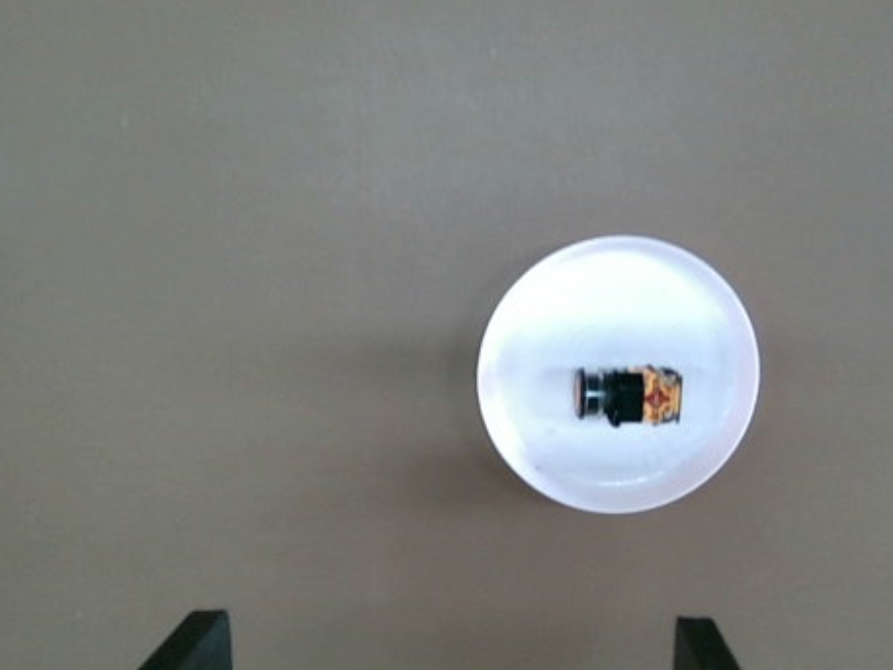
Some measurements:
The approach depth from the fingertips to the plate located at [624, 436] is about 350 mm.
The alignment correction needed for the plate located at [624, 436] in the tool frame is 93 mm right and 33 mm down.
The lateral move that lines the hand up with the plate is 93 mm right.
